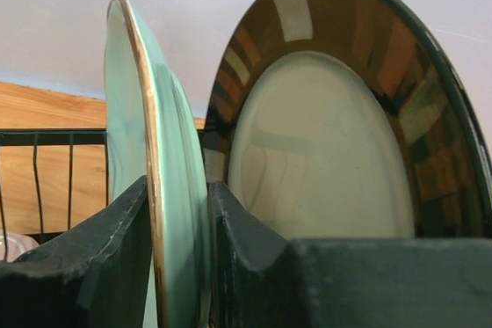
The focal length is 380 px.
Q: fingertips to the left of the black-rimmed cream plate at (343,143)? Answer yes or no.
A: Yes
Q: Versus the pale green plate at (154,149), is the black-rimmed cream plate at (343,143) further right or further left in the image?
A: Right
